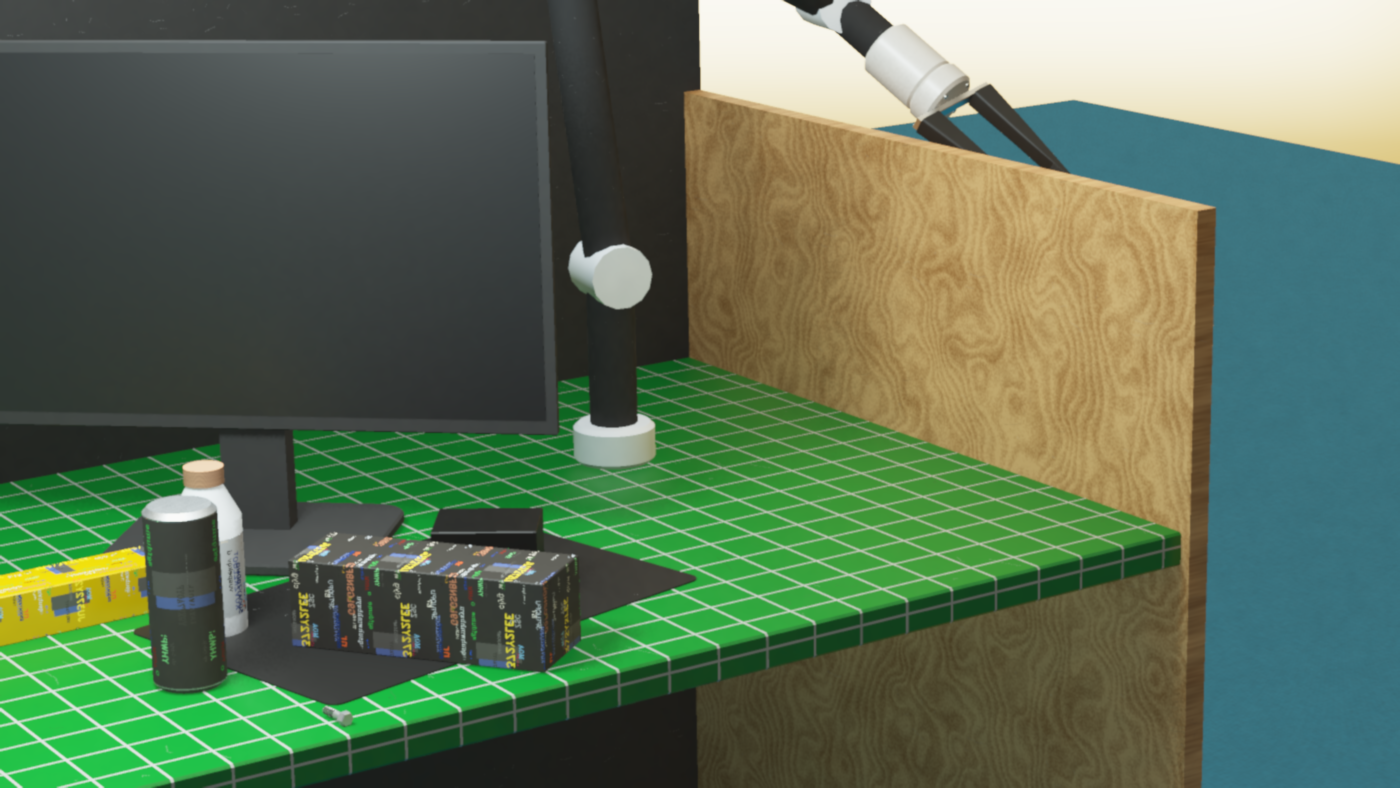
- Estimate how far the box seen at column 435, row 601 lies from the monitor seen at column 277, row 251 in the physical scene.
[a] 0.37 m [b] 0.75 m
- a
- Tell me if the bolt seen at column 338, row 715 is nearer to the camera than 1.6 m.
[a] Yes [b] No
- b
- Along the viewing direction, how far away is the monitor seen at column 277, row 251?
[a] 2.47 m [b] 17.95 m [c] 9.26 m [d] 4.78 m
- a
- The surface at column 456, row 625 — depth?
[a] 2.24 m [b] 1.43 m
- a
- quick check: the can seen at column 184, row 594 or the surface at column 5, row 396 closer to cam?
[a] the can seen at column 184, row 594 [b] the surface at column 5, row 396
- a
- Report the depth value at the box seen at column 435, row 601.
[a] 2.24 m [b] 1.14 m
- a
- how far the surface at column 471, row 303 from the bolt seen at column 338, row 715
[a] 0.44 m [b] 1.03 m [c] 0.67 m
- a
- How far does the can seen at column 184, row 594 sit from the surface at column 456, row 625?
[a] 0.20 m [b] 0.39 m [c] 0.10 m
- a
